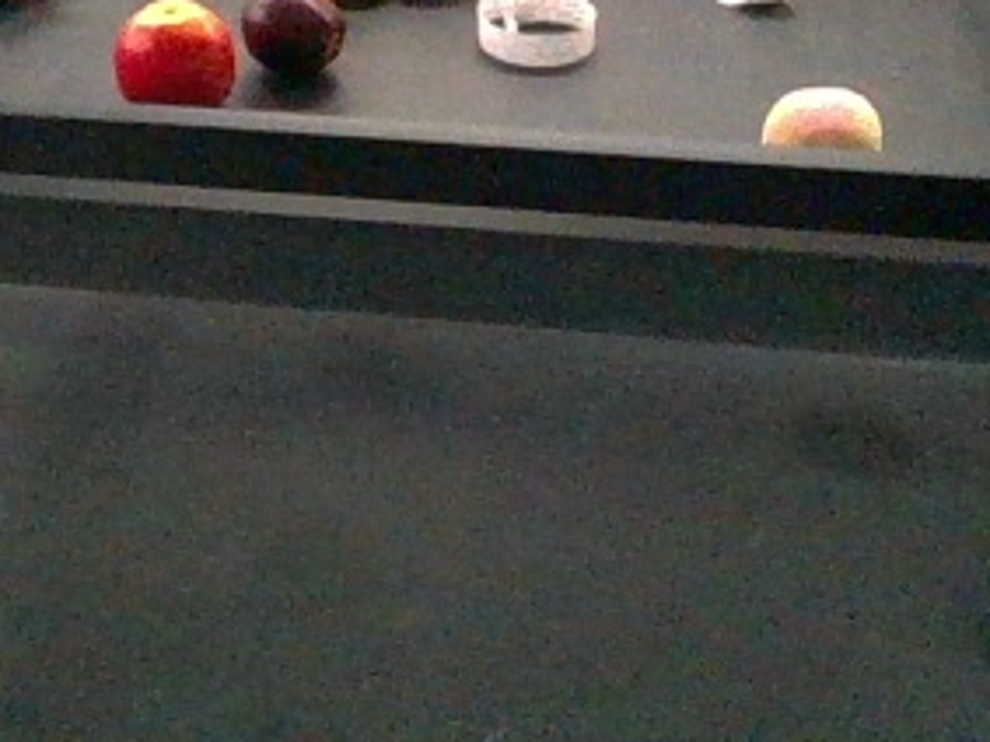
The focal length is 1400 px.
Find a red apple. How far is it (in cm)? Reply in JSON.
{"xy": [173, 47], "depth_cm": 106.4}
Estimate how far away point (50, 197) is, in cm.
85.7
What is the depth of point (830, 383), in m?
0.783
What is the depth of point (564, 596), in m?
0.658
